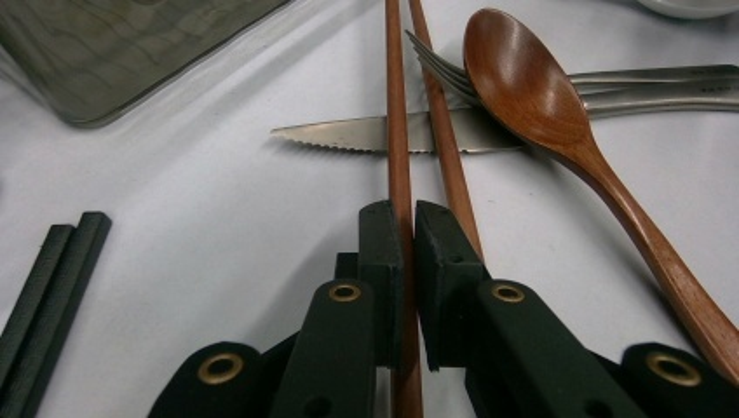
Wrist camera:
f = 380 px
The surface at column 152, row 54 has a depth from the camera of 13.2 centimeters.
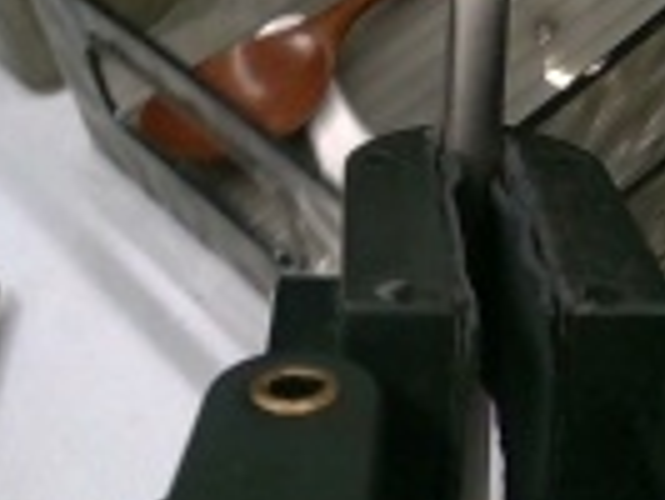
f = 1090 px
The reddish spoon at pixel column 287, row 72 has a depth from the camera of 31.8 centimeters.
